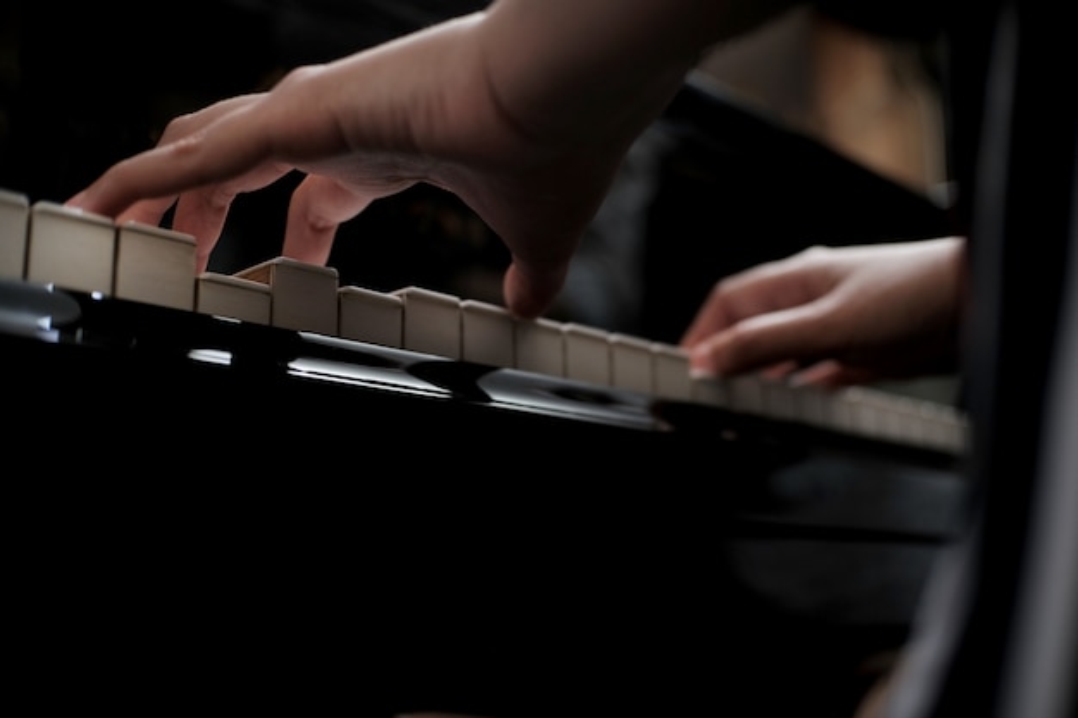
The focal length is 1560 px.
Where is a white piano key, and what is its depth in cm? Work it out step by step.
Pixel: (298, 293)
Edges: (257, 264), (336, 321)
Span in the image = √((336 − 257)² + (321 − 264)²) = 97 px
True span ≈ 2.8 cm
Distance from the camera = focal length × true span / span in the image = 1560 × 2.8 / 97 = 45.0 cm
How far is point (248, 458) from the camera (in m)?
0.44
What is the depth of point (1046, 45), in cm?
37.0
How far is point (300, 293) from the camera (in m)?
0.45
